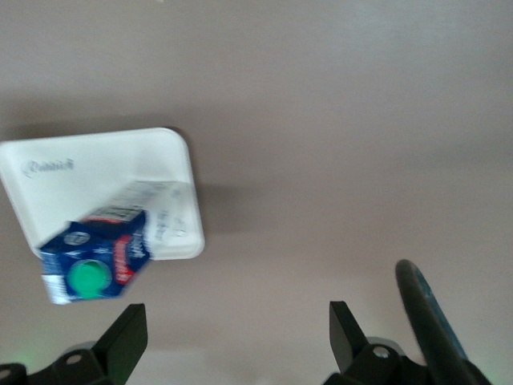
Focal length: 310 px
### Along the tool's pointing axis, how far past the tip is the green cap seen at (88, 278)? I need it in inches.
5.3 inches

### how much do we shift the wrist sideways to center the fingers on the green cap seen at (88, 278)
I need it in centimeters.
Left by 15.4 centimeters

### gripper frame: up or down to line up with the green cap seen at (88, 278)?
Down

